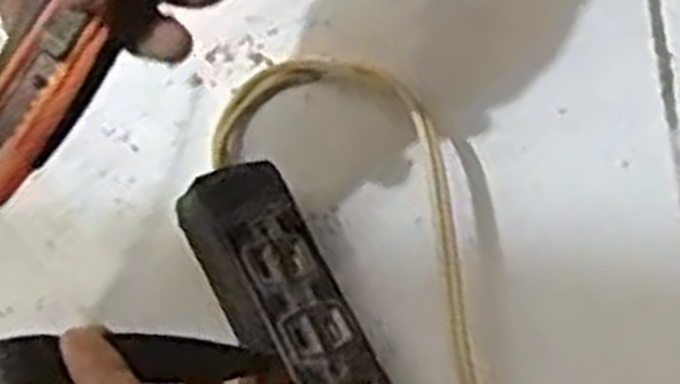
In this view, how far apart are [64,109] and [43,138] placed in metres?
0.012

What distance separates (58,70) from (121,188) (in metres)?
0.109

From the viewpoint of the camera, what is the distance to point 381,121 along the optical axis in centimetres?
48.9

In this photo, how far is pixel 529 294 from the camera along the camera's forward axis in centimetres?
46.3

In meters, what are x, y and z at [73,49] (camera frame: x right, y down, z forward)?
(-0.089, -0.047, 0.386)

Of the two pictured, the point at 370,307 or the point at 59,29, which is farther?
the point at 370,307

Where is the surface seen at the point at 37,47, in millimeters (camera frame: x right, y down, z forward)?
(-101, -48, 389)

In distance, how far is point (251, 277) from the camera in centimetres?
43.4

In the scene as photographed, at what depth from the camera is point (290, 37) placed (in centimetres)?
51.2

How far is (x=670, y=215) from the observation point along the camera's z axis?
1.545 ft

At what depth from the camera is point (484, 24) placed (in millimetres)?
508

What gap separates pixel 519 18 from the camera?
1.670ft

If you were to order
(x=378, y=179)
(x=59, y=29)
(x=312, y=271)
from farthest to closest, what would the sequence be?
(x=378, y=179), (x=312, y=271), (x=59, y=29)

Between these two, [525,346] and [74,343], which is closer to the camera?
[74,343]

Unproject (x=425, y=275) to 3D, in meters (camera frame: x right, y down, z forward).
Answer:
(0.035, 0.035, 0.468)

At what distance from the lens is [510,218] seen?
0.476 meters

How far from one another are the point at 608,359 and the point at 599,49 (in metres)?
0.140

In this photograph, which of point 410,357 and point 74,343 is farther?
point 410,357

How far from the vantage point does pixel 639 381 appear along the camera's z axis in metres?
0.446

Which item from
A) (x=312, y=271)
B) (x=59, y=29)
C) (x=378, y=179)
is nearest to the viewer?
(x=59, y=29)

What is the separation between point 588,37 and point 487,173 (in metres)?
0.080

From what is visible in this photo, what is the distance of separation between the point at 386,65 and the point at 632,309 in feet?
0.488

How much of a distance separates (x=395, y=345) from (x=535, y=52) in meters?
0.147
